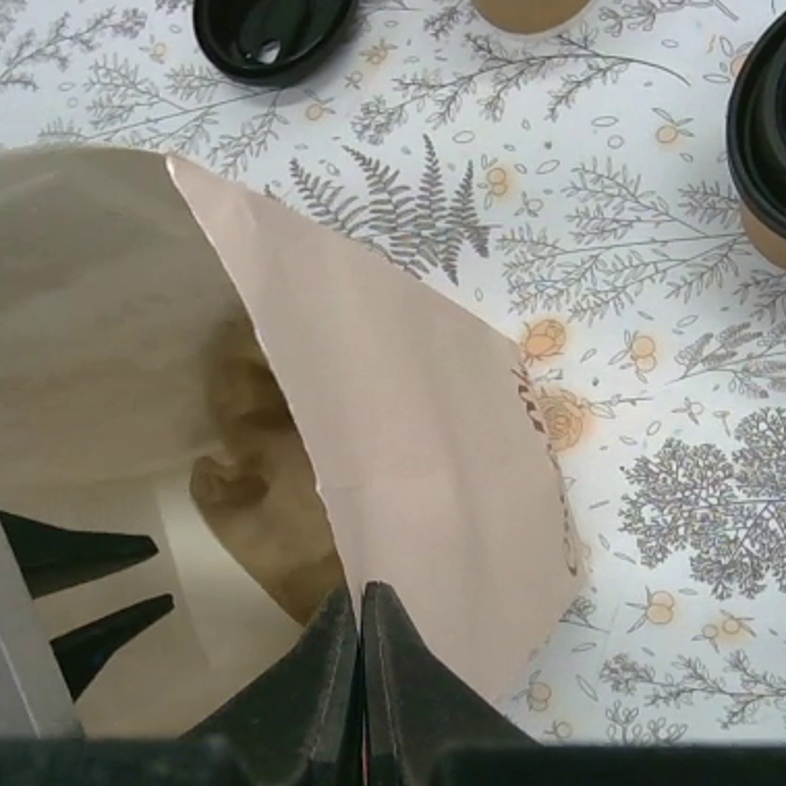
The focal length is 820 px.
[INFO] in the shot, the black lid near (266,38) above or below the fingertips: Above
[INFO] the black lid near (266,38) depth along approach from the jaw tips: 37.9 centimeters
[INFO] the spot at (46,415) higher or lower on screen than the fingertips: Higher
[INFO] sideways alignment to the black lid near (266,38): Left 5.5 centimeters
